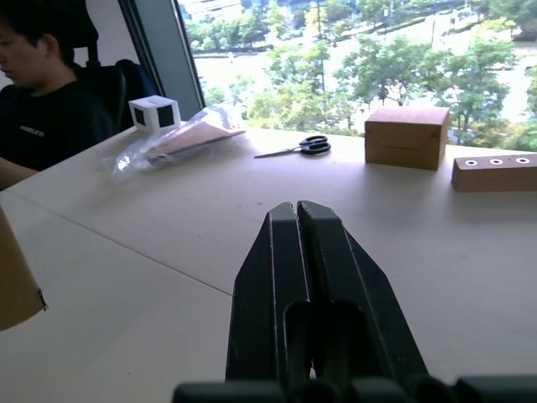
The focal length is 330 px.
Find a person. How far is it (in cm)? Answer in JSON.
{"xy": [50, 92], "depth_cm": 86.3}
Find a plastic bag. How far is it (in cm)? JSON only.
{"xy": [185, 138], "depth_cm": 60.3}
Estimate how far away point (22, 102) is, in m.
0.871
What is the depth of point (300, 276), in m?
0.064
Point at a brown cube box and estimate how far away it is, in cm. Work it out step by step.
Position in the image: (405, 137)
Edge pixels: (364, 137), (446, 139)
Size in pixels = sqrt((446 - 364)**2 + (139 - 137)**2) = 82 px
Real size ~ 10.3 cm
Depth = focal length * real size / size in pixels = 330 * 10.3 / 82 = 41.5 cm
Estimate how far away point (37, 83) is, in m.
0.851
